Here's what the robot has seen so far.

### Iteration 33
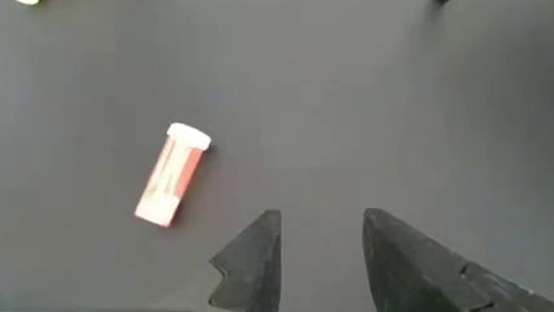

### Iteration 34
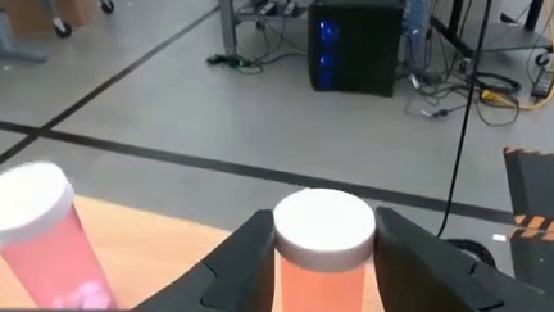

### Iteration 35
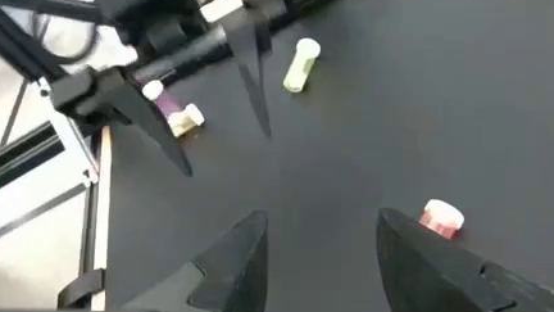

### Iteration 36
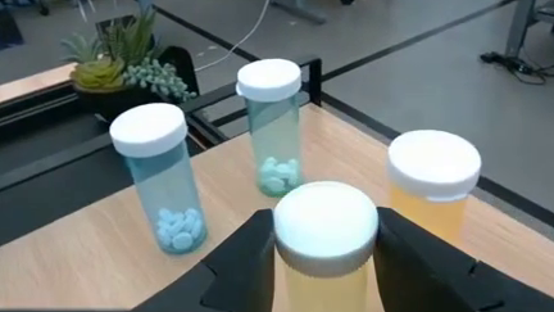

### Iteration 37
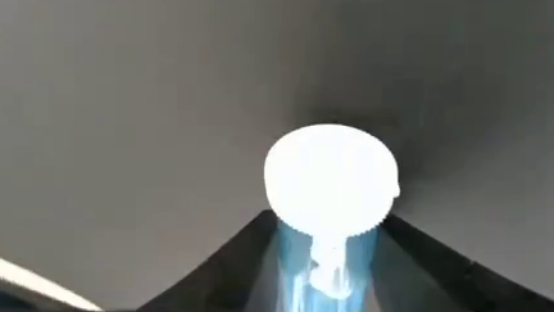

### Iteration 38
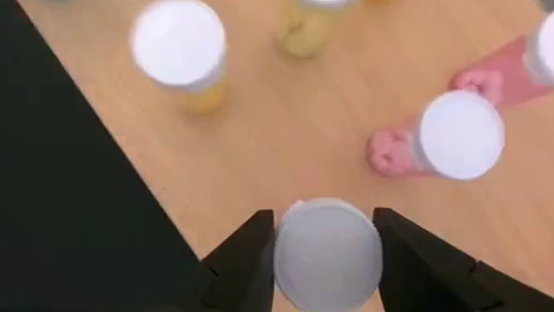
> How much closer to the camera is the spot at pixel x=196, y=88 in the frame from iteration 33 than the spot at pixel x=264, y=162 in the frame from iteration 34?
61.5 in.
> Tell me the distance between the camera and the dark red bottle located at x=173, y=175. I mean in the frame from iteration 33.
10.4 in.
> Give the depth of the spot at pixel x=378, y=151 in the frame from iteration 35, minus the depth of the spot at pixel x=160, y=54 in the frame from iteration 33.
2.1 in.
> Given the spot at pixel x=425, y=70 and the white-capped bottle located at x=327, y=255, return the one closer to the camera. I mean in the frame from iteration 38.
The white-capped bottle located at x=327, y=255.
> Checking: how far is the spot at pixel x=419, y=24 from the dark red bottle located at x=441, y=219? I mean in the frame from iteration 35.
10.0 in.
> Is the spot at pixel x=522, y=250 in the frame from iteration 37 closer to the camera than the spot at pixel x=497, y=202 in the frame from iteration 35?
Yes.
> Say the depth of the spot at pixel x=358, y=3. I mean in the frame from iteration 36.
132.4 in.
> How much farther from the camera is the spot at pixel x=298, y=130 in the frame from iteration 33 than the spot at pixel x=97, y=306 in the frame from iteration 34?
4.8 in.
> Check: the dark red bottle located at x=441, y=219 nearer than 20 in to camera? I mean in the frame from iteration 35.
Yes.
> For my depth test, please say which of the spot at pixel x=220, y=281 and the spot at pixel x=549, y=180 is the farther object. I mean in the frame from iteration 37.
The spot at pixel x=549, y=180.
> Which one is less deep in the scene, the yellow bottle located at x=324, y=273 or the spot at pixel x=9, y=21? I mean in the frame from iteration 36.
The yellow bottle located at x=324, y=273.
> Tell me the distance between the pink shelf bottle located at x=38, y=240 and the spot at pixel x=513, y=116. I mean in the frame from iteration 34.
91.4 in.
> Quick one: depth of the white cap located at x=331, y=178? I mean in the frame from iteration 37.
3.3 in.
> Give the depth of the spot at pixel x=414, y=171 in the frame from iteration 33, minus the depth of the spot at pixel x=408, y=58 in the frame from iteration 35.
-7.2 in.
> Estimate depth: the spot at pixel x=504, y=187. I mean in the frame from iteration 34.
65.1 in.
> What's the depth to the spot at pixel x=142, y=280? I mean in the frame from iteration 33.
10.3 in.
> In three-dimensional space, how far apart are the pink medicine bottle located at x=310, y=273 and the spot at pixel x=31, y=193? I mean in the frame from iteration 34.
3.4 in.
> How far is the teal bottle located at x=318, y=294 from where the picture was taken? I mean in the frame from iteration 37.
3.8 in.
